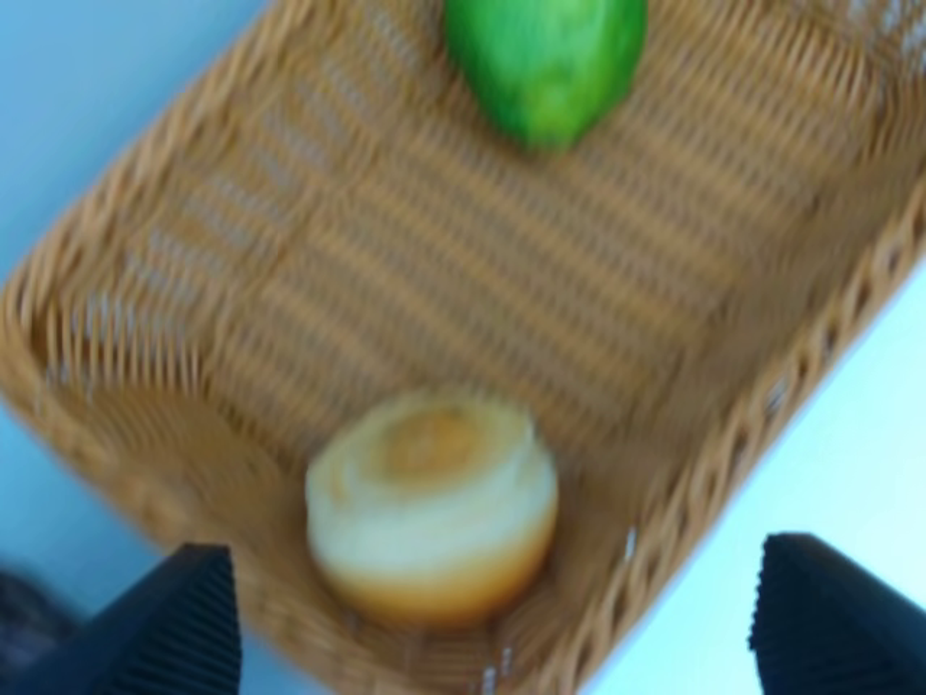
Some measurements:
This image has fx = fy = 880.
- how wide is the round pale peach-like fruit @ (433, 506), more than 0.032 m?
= Yep.
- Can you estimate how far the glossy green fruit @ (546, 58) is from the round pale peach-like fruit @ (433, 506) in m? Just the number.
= 0.129
